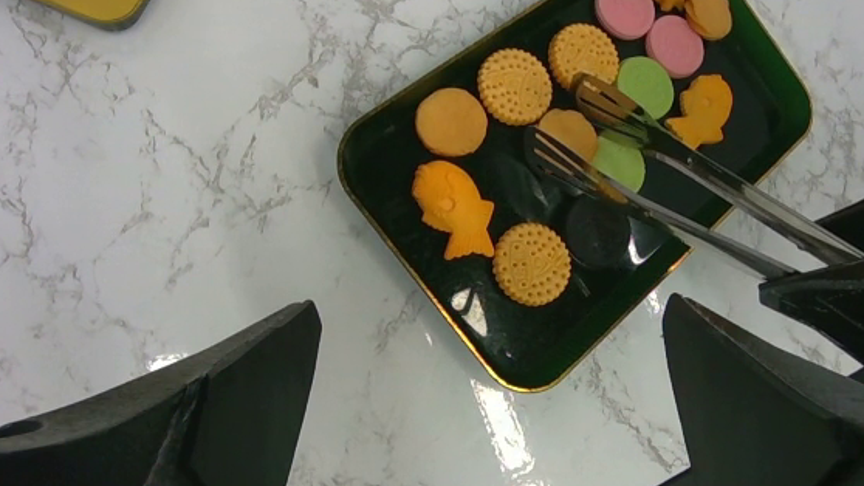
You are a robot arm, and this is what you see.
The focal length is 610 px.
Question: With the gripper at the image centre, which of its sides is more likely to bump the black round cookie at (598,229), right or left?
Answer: right

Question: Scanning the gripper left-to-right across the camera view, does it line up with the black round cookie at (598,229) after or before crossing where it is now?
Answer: after

